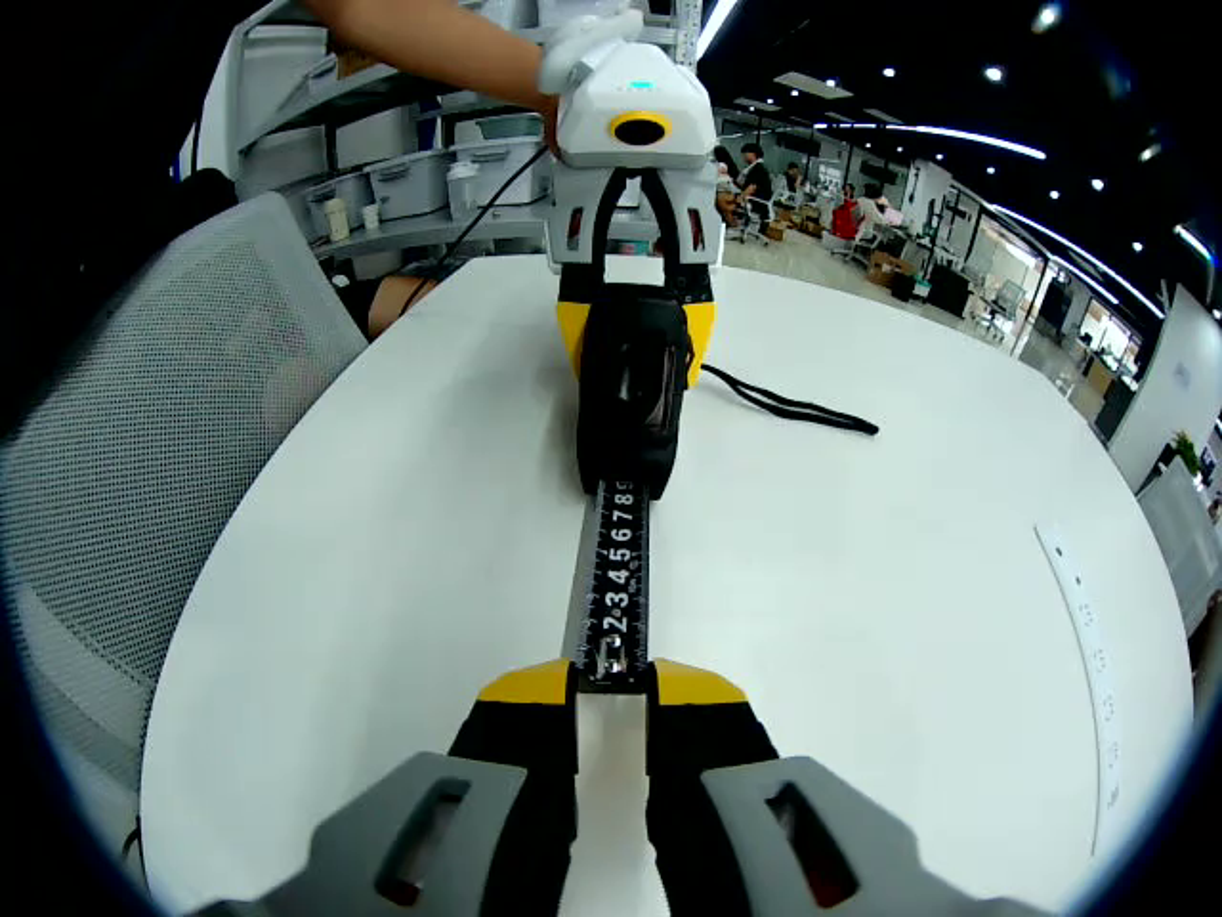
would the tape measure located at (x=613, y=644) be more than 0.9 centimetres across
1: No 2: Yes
2
